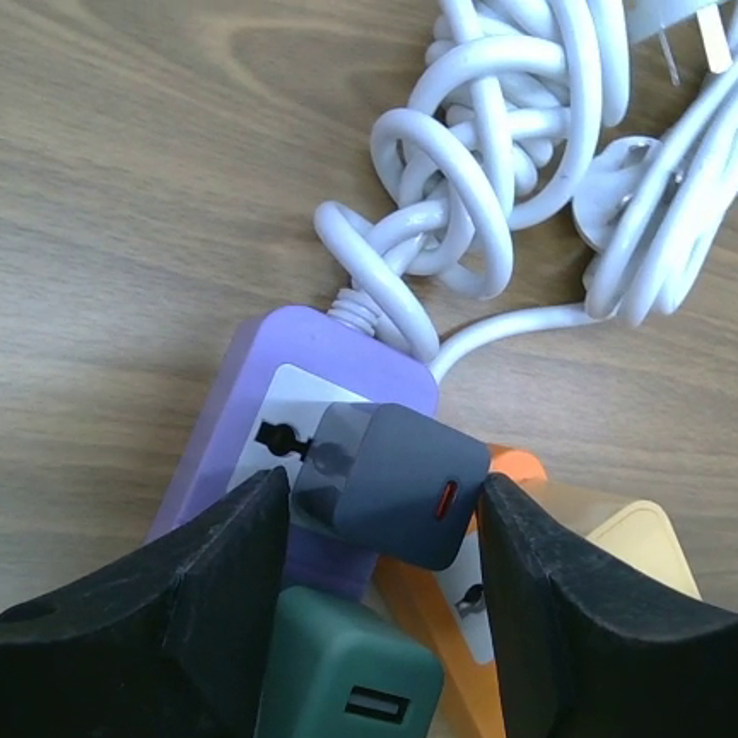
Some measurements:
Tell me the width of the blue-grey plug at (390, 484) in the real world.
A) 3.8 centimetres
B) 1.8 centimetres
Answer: A
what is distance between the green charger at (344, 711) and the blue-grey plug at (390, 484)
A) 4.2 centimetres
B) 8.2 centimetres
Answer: A
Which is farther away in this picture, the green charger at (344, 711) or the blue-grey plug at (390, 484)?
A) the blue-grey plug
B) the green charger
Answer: A
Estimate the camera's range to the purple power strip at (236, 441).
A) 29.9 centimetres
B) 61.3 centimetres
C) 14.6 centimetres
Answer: C
